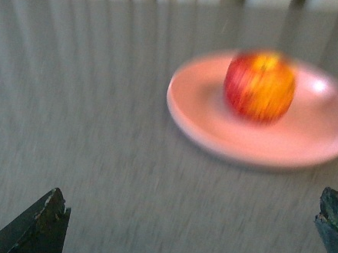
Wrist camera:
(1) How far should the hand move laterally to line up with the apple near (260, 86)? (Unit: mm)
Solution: Right: 86 mm.
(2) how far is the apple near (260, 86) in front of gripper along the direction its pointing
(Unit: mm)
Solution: 189 mm.
